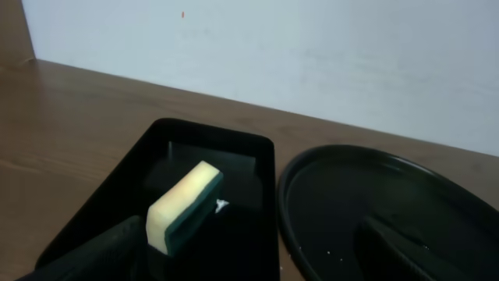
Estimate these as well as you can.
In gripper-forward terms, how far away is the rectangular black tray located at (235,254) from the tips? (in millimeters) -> 117 mm or so.
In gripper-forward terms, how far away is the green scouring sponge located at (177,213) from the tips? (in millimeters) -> 110 mm or so.
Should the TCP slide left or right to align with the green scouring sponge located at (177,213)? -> I'm going with left.
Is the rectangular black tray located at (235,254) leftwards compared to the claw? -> Yes.
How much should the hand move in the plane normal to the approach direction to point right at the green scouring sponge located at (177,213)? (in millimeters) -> It's 68 mm left and 92 mm down.
